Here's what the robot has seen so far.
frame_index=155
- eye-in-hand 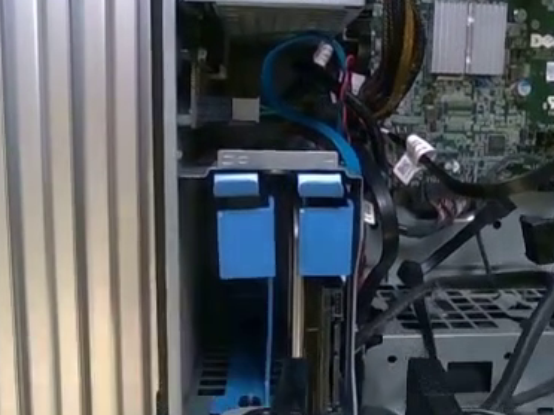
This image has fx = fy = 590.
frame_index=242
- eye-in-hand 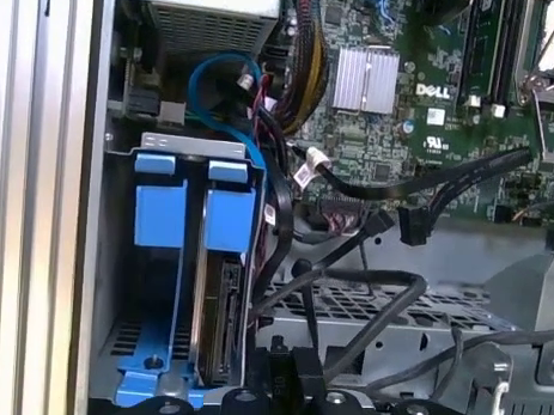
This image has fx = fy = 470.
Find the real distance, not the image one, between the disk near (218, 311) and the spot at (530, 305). ~8.2 in
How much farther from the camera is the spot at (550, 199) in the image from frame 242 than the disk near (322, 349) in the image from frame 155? 5.9 in
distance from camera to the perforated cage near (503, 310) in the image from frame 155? ~12.8 in
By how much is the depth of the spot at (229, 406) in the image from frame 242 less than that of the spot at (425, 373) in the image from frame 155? 1.3 in
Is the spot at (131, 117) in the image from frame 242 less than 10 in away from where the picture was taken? Yes
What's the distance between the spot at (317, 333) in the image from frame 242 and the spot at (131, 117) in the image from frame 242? ~6.3 in
